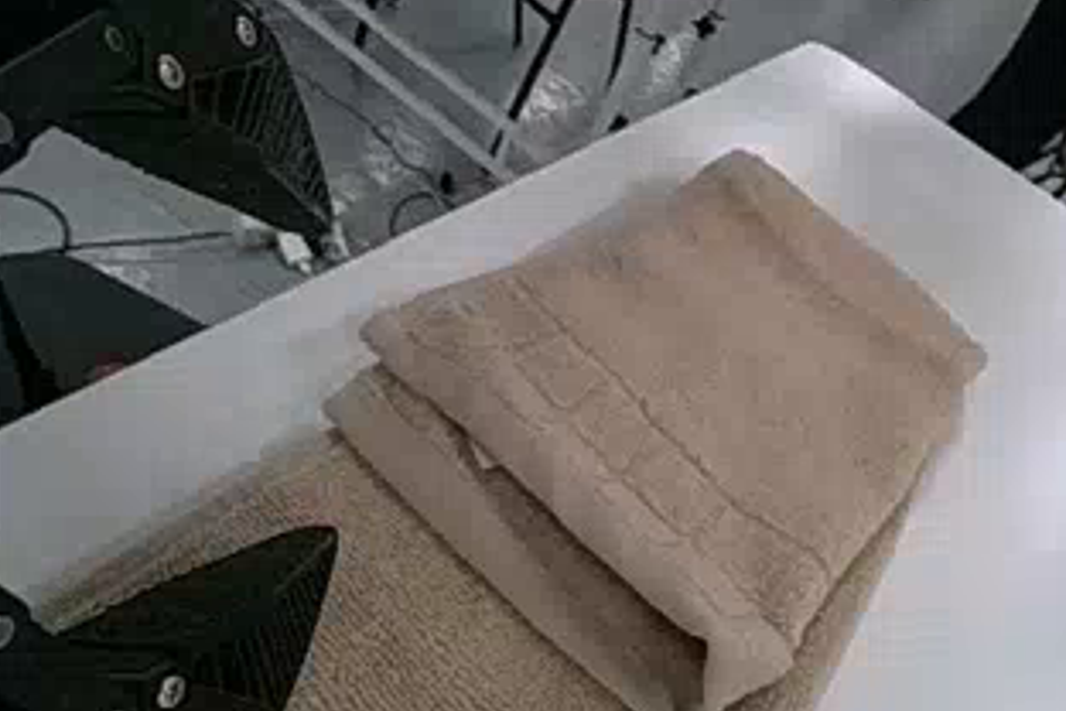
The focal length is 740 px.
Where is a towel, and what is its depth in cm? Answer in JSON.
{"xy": [732, 364], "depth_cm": 31.1}
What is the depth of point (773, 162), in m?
0.479
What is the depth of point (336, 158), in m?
1.585
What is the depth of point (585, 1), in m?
2.601
